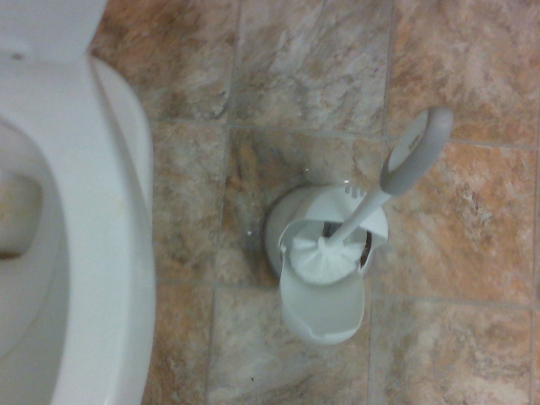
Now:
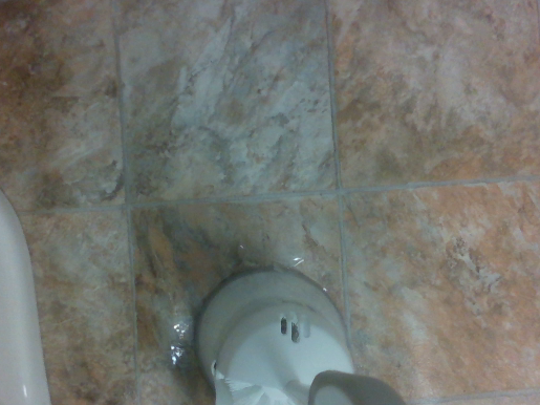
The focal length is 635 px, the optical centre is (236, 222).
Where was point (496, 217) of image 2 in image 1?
[495, 172]
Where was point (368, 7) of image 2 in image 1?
[422, 8]
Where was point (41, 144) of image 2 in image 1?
[173, 71]
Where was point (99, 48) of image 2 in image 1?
[227, 8]
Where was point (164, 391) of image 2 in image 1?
[235, 263]
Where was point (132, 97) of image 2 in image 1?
[243, 47]
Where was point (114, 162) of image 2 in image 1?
[224, 92]
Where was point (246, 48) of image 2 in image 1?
[331, 24]
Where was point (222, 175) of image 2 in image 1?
[300, 113]
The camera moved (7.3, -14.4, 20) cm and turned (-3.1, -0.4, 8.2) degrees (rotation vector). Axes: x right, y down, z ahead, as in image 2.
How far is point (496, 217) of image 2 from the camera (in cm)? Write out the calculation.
Same point in image 1: (495, 172)
Lens distortion: small
With the camera's turn undone = (495, 172) rotated by (3.1, 0.4, -8.2) degrees = (490, 100)
Disparity in y = 100 − 217 = -117 px
Pixels from centre = 100 − 222 = -122 px
Depth = (focal length × move down − pixels from centre × move ahead) / disparity = (635 × (-14.4) − (-122) × 20) / (-117) = (-9144 − (-2440)) / (-117) = -6704 / (-117) = 57.3 cm
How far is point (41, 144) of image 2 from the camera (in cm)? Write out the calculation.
Same point in image 1: (173, 71)
Lens distortion: small
With the camera's turn undone = (173, 71) rotated by (3.1, 0.4, -8.2) degrees = (153, 45)
Disparity in x = 153 − 41 = 112 px
Pixels from centre = 153 − 236 = -83 px
Depth = (focal length × move right − pixels from centre × move ahead) / disparity = (635 × 7.3 − (-83) × 20) / 112 = (4635.5 − (-1660)) / 112 = 6295.5 / 112 = 56.2 cm
